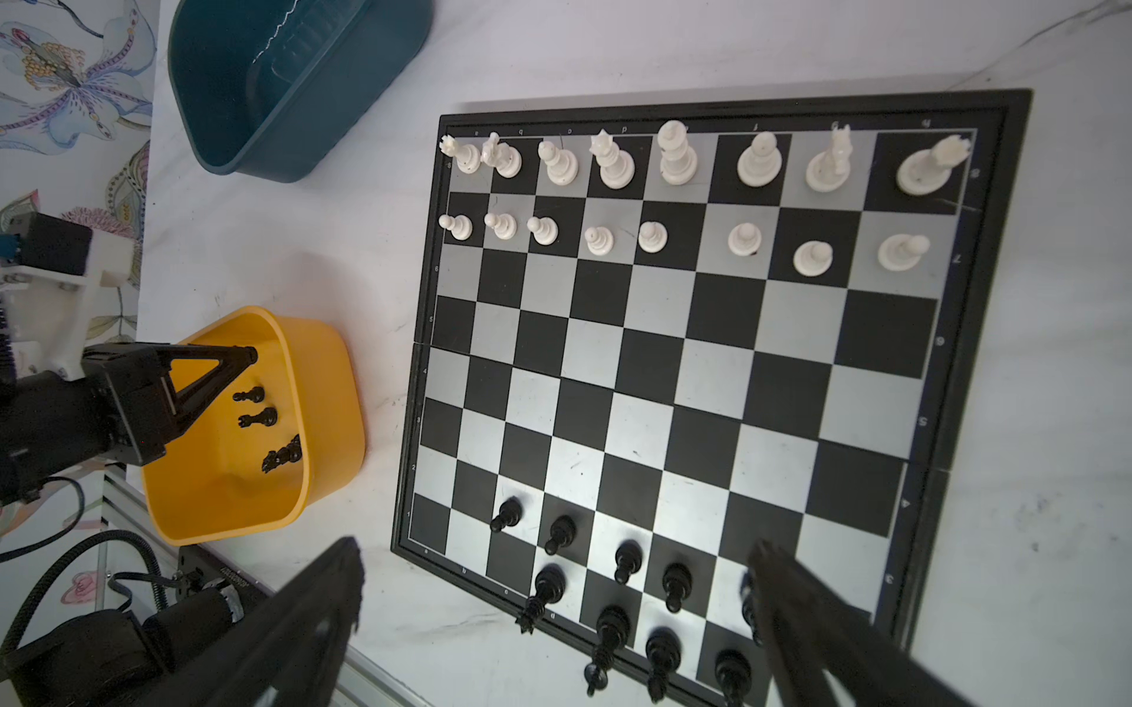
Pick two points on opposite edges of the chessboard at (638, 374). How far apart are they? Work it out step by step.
True size ~ 31.5 cm
Edge pixels: (414, 349), (961, 411)
Apparent size = sqrt((961 - 414)**2 + (411 - 349)**2) = 551 px
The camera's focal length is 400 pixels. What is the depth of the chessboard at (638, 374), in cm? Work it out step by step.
Distance = focal length * true size / apparent size = 400 * 31.5 / 551 = 22.9 cm
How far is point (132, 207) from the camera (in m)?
0.54
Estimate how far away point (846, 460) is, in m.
0.20
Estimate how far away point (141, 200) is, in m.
0.54
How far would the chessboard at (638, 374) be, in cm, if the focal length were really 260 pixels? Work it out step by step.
Distance = focal length * true size / apparent size = 260 * 31.5 / 551 = 14.9 cm
